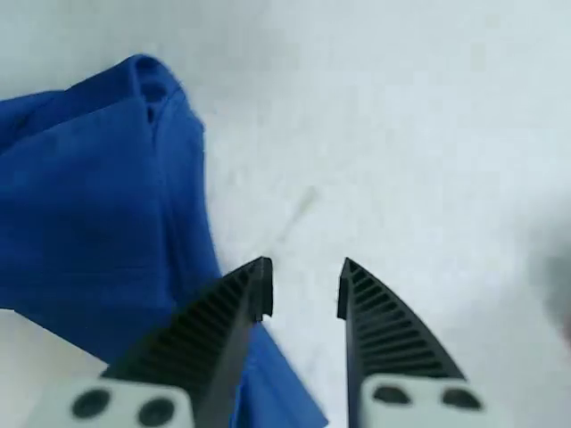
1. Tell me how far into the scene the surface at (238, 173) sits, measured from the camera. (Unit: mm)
about 209 mm
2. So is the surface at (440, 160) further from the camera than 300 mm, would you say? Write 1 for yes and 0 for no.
0
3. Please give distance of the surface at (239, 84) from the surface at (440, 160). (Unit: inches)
about 4.3 in
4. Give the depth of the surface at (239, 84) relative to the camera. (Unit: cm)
about 20.3 cm
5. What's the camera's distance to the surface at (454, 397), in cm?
about 7.6 cm
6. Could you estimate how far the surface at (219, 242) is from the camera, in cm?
about 21.4 cm
